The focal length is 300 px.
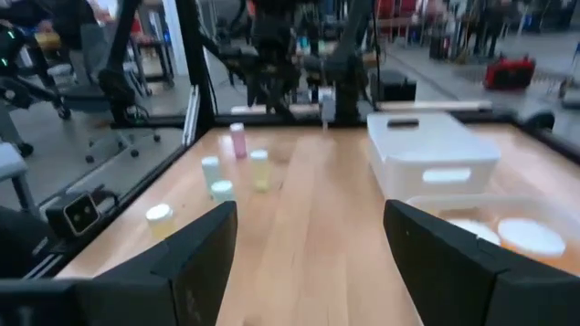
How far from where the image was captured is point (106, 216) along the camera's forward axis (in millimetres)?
420

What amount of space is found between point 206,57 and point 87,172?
2.289 metres

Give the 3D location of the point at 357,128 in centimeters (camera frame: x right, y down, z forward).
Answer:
(15.8, -8.1, 69.6)

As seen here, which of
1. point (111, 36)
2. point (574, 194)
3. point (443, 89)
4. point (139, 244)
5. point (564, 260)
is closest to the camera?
point (564, 260)

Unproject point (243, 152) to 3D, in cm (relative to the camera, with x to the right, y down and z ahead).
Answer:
(-9.4, -2.2, 59.7)

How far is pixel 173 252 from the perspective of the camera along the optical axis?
0.067 m

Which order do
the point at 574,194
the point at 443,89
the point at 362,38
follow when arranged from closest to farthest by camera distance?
the point at 574,194, the point at 362,38, the point at 443,89

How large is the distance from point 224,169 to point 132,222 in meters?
0.183

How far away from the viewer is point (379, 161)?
442 mm

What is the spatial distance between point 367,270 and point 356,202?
5.17 inches

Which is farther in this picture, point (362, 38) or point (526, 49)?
point (526, 49)

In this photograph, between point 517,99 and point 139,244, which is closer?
point 139,244

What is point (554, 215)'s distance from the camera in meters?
0.263

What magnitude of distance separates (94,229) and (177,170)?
0.184 meters

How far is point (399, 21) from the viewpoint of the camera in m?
4.886

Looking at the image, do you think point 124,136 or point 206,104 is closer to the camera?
point 206,104

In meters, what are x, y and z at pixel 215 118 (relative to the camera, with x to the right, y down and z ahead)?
(-0.194, -0.116, 0.767)

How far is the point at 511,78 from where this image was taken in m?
3.458

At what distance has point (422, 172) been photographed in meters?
0.365

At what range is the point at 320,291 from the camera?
293 millimetres

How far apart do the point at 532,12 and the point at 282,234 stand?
5.393 m

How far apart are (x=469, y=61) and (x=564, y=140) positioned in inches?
193.75

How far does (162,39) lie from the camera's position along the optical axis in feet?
14.962
